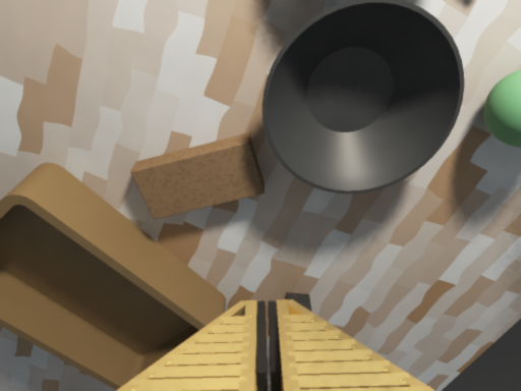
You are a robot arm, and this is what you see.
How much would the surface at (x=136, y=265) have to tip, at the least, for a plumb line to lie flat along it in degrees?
~0 deg
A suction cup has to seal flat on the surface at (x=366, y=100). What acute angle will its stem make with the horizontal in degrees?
~90 deg
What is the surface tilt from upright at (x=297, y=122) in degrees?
~42 deg
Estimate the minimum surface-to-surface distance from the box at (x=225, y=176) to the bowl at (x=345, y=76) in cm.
~2.8 centimetres
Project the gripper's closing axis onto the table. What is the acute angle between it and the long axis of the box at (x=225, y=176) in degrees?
~13 deg
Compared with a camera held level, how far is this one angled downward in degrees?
~59 deg
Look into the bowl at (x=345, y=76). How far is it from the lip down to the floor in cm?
~3.9 centimetres
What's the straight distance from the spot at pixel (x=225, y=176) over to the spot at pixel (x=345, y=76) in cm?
~12.0 centimetres
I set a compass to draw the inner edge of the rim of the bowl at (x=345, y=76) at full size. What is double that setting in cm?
~12.9 centimetres
